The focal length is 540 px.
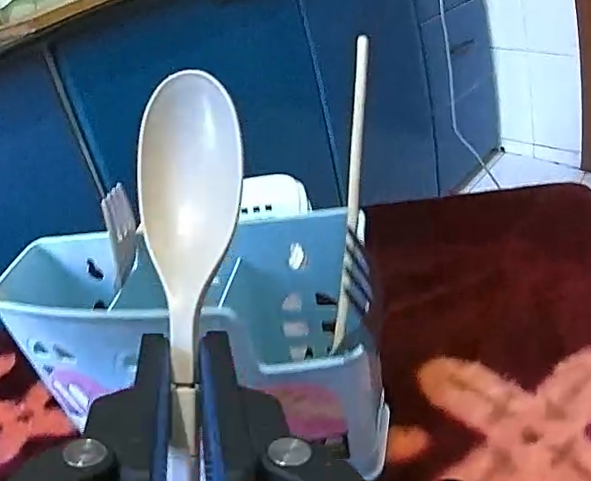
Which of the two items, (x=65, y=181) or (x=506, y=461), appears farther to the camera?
(x=65, y=181)

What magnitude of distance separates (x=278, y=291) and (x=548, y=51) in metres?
1.431

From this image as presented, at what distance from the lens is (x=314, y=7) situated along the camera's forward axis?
3.085 feet

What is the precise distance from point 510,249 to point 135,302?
0.293m

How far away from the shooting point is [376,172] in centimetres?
119.7

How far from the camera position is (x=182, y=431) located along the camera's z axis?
0.366 ft

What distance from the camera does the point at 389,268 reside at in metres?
0.428

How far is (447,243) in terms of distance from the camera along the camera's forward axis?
44.0 cm

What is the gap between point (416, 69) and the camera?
1.215m

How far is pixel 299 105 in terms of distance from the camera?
97.7 centimetres

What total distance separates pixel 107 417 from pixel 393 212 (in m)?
0.430

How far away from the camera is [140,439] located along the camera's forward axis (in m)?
0.081

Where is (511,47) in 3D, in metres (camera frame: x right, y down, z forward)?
(0.664, -0.547, 1.437)

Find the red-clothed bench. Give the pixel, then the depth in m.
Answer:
(572,305), 0.344 m

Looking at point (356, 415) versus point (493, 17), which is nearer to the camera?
point (356, 415)

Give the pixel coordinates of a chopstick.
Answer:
(354,164)

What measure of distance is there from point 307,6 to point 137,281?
0.796 m

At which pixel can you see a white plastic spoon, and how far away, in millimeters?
(189, 164), 125 millimeters

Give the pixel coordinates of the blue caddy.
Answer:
[265,295]

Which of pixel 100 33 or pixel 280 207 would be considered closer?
pixel 280 207

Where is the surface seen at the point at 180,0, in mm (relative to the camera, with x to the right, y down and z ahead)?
(-163, -362, 743)
